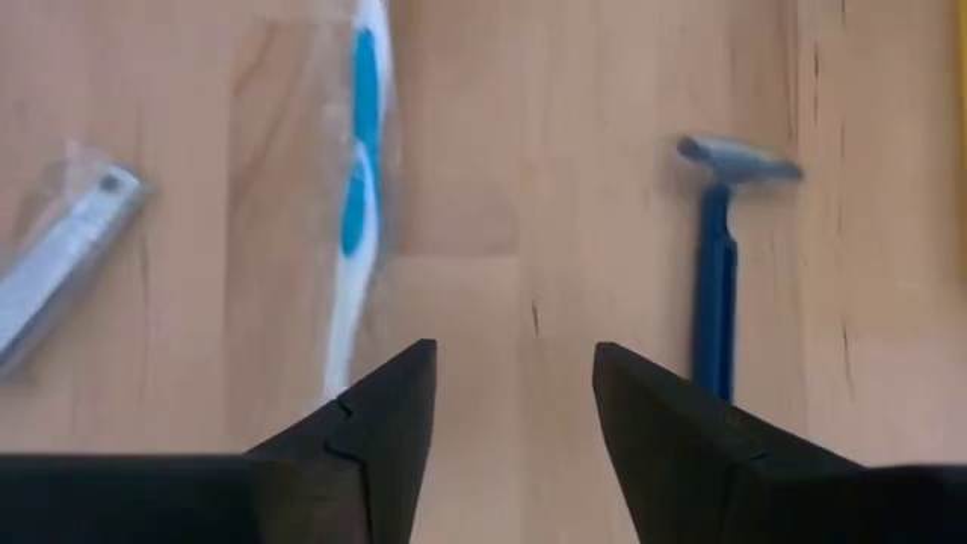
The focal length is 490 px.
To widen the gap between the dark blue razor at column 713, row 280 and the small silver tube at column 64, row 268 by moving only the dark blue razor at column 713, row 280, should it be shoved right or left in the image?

right

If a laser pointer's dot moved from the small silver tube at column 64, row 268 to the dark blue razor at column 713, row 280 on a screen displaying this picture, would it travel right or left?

right

